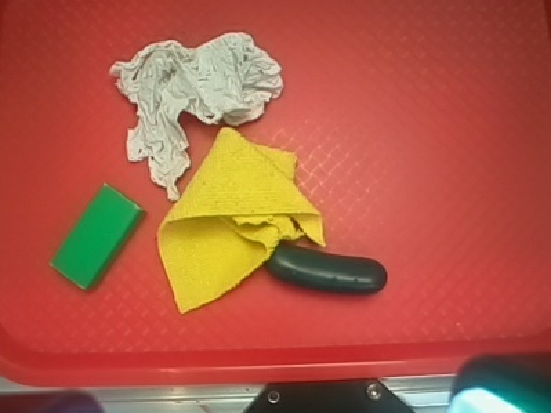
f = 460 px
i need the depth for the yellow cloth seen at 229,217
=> 10.3 in
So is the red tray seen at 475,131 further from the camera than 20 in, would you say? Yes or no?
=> no
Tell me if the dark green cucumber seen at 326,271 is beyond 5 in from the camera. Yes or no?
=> yes
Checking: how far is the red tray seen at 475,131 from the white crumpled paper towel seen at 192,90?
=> 7.2 in
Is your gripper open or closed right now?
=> Open, fingers wide apart
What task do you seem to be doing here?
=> Probably picking up or sorting assorted items
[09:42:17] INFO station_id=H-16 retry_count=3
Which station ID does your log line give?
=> H-16
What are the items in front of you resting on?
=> A red textured plastic tray
